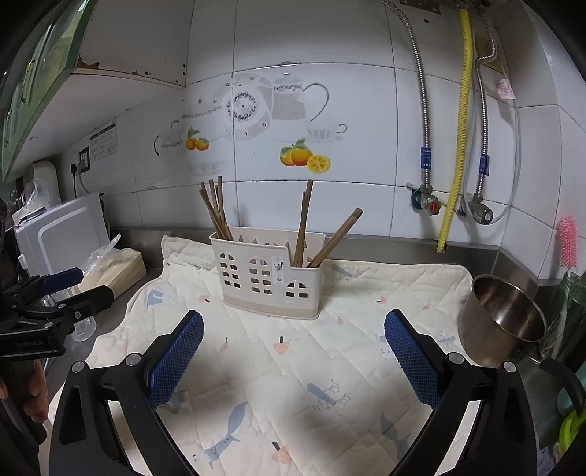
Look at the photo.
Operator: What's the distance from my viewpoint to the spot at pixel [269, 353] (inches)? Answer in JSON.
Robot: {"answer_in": 12.5}
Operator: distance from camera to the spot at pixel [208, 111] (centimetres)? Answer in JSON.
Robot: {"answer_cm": 40.0}
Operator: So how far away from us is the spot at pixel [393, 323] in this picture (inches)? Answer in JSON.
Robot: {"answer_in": 4.0}
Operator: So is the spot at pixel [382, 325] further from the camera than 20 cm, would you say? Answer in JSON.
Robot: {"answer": true}
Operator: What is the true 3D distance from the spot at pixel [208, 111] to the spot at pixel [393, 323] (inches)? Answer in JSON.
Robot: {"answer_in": 20.0}
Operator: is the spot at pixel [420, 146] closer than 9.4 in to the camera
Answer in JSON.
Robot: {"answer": false}
